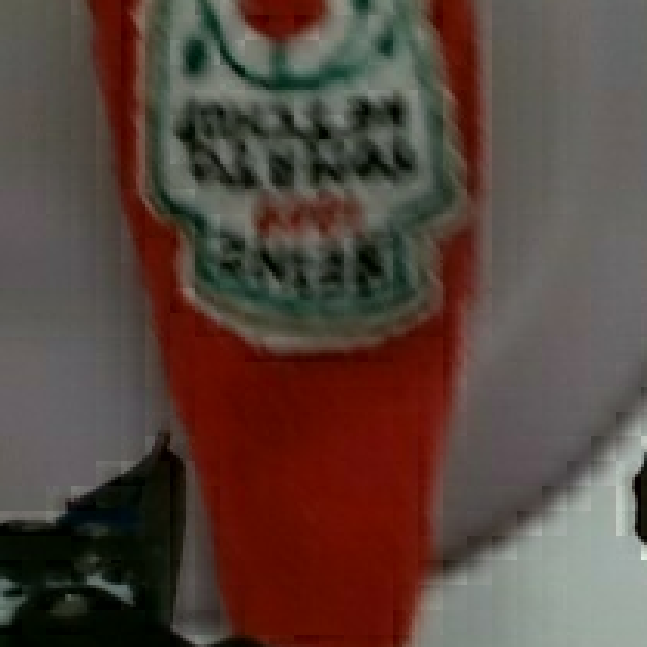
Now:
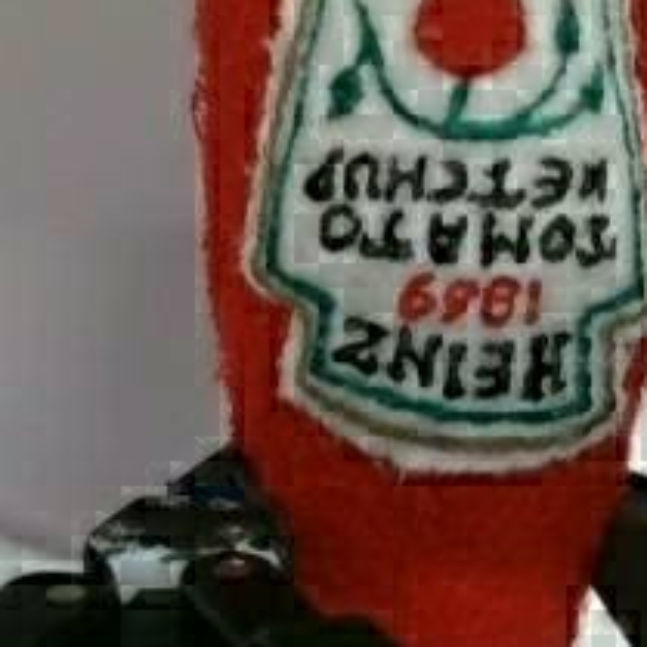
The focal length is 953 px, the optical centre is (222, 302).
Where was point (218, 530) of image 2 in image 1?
on the gripper
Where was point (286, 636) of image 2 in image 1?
on the gripper
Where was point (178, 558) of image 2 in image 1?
on the gripper
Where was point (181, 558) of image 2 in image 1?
on the gripper
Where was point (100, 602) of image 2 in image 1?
on the gripper
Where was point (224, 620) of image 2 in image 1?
on the gripper
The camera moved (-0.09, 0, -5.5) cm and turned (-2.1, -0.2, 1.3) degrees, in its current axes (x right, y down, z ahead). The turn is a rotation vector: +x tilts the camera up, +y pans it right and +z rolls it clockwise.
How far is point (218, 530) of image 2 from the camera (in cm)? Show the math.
Same point in image 1: it moves with the camera, so can't triangulate
Depth by eye ≈ 12.2 cm
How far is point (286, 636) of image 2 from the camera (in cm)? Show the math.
Same point in image 1: it moves with the camera, so can't triangulate
Depth by eye ≈ 8.8 cm
